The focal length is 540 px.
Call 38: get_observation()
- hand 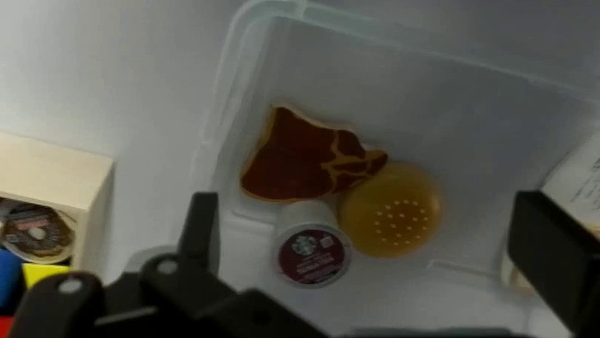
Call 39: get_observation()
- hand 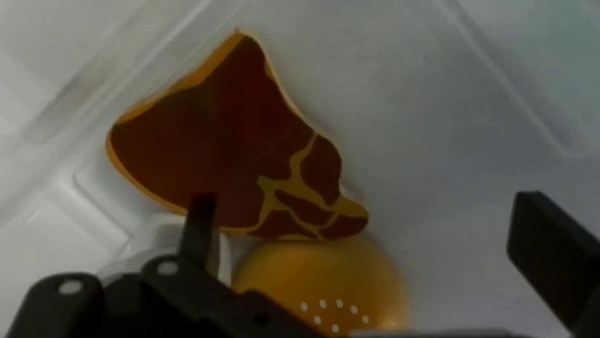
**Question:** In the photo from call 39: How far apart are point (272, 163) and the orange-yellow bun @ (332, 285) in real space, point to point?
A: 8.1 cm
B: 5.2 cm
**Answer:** B

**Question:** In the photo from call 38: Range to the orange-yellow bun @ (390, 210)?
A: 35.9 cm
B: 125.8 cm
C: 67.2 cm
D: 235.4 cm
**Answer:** A

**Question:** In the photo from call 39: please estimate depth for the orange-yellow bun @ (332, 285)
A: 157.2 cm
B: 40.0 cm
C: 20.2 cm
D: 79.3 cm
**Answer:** C

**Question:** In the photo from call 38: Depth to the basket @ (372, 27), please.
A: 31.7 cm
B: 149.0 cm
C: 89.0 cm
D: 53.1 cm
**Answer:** A

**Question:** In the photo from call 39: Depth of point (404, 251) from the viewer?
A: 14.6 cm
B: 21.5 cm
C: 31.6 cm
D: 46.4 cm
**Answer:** B

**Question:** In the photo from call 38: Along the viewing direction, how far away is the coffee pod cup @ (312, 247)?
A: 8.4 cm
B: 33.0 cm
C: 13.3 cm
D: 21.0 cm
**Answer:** B

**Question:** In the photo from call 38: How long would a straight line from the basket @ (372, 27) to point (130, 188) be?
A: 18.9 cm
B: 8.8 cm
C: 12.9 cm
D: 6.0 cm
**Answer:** A

